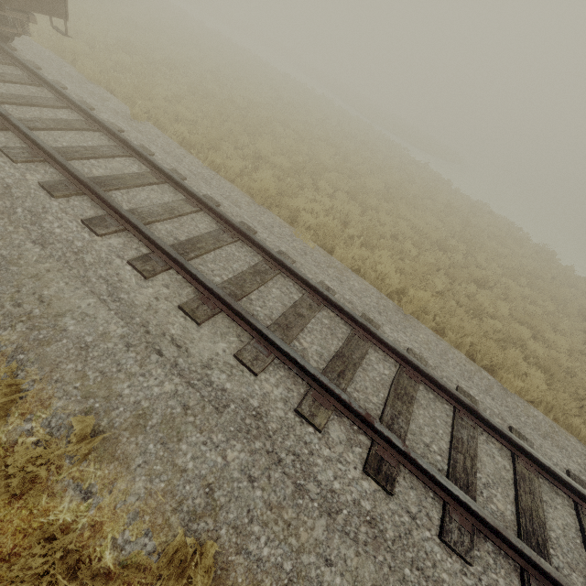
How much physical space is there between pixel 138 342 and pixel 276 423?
187 cm

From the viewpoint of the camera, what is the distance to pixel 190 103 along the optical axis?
33.9ft

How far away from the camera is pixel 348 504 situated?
3.05 m

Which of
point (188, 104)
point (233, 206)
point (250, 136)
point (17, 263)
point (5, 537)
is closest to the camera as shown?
point (5, 537)

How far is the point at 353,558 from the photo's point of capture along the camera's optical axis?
9.26ft

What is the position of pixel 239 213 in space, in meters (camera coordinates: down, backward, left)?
(-1.67, -6.18, 1.13)

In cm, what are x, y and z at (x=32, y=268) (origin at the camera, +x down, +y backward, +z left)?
(-30, -358, 318)

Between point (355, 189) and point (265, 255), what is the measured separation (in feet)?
26.4

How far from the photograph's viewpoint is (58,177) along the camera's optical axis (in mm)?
4680

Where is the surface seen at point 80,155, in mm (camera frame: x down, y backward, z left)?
(-2464, -5238, 3806)

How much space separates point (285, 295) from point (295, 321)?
0.61 m

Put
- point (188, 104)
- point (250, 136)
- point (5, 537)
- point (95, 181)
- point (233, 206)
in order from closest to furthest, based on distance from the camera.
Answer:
point (5, 537) < point (95, 181) < point (233, 206) < point (188, 104) < point (250, 136)

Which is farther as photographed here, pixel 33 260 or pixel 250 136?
pixel 250 136

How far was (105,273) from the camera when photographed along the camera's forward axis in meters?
3.82

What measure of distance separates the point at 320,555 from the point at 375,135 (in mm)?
27408

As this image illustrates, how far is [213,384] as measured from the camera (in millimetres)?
3393

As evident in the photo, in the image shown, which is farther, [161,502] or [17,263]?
[17,263]

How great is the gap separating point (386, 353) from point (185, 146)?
25.7ft

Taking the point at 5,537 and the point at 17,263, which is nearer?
the point at 5,537

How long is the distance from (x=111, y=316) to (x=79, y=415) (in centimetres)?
124

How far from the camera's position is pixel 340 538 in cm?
289

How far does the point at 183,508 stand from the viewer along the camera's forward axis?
2592 mm

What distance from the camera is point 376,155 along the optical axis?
56.6ft
